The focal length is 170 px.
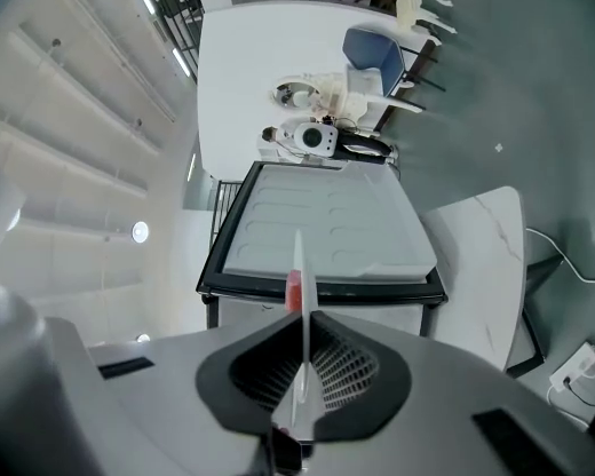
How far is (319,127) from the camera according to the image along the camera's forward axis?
143.2 cm

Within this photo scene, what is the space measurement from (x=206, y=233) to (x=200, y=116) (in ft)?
10.126

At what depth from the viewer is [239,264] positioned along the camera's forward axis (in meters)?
0.295

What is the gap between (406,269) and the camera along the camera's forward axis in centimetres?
27.2

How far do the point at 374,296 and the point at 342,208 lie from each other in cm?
20.5

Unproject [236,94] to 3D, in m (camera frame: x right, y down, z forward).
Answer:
(-0.767, -1.710, 1.643)

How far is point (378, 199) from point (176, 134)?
21.329ft

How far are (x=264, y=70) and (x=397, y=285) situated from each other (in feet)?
7.035

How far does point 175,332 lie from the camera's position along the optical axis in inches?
161.83

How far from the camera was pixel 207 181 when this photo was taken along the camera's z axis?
4.681 m

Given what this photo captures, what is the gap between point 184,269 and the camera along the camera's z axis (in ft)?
14.027

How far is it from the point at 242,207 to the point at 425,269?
0.402 meters

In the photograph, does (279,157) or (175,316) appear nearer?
(279,157)

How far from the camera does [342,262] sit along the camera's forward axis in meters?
0.293

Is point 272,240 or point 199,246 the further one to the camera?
point 199,246

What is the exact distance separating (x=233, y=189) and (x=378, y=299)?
4.973 meters

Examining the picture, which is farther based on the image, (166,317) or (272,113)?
(166,317)

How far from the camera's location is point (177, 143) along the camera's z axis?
4.384 metres

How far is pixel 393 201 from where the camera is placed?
389mm

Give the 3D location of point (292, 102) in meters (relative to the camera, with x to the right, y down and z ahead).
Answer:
(-0.092, -1.780, 1.899)

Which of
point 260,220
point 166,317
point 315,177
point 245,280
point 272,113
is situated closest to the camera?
point 245,280

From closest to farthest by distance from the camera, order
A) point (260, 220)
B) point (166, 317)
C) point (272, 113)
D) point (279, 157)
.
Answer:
point (260, 220), point (272, 113), point (279, 157), point (166, 317)

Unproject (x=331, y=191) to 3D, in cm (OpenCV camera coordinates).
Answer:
(8.6, -11.8, 42.4)
